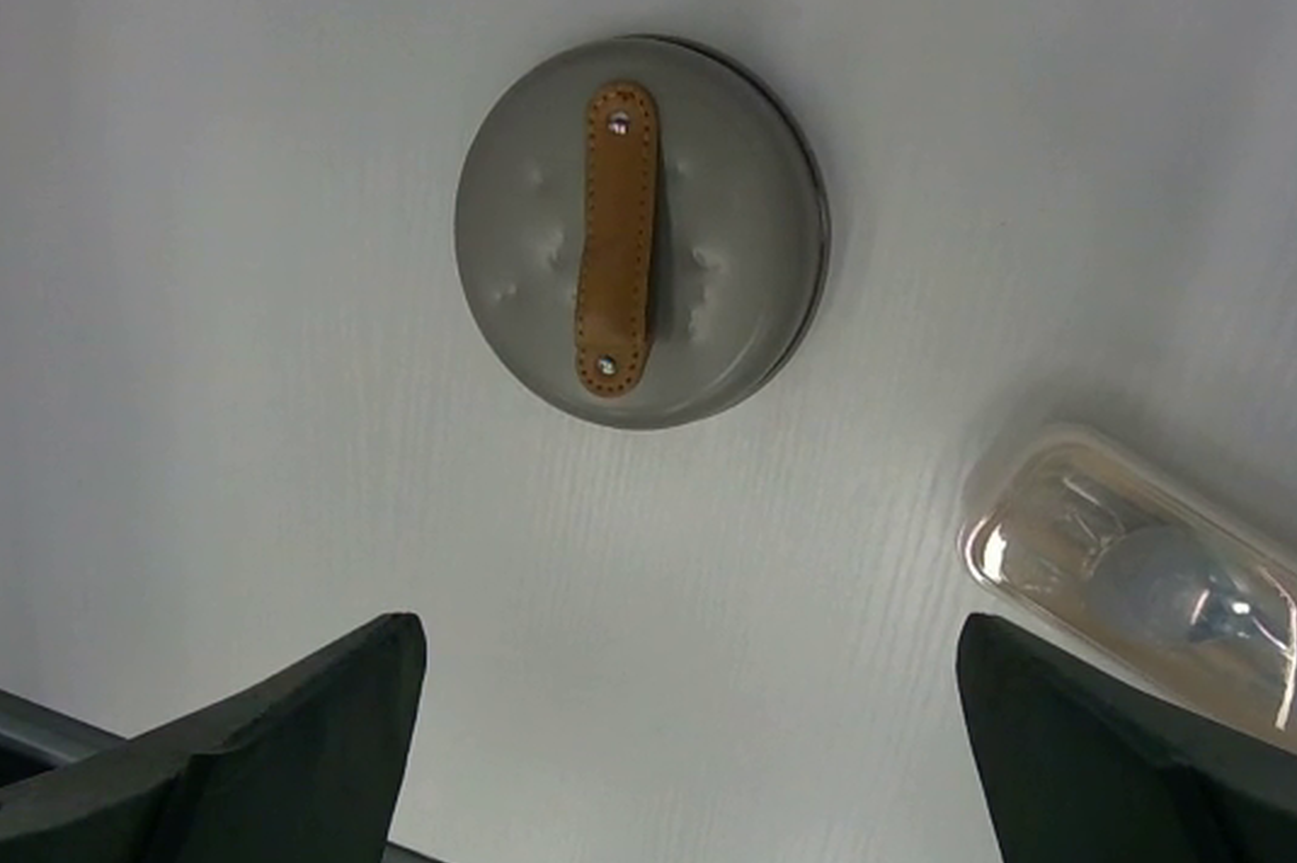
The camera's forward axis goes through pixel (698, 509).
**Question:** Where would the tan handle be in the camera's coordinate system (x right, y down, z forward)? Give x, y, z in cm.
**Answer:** [-2.0, -10.3, 24.5]

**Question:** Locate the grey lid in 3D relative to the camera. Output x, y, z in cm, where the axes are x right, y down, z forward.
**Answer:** [1.1, -6.6, 25.1]

